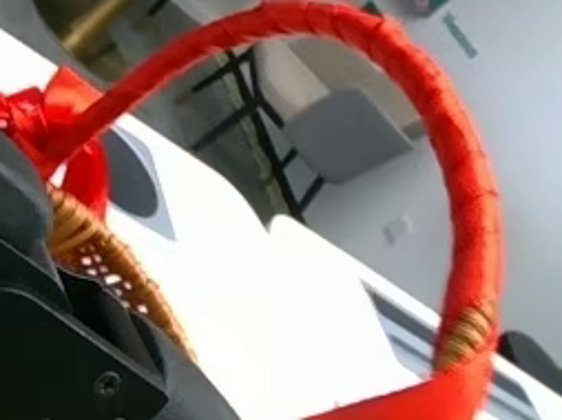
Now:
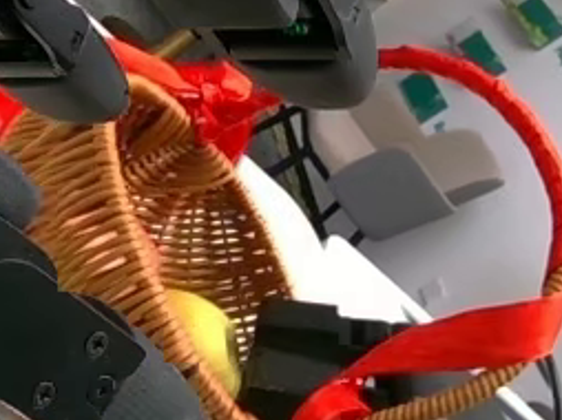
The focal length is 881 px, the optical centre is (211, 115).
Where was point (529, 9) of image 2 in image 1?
out of view
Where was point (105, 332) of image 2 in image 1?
on the gripper
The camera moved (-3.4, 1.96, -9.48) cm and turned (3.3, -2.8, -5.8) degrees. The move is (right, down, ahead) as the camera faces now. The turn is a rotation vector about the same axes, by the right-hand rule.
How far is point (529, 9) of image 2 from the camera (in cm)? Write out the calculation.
In image 1: out of view, so can't triangulate
Depth by eye ≈ 348.5 cm
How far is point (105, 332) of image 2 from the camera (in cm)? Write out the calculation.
In image 1: it moves with the camera, so can't triangulate
Depth by eye ≈ 10.8 cm
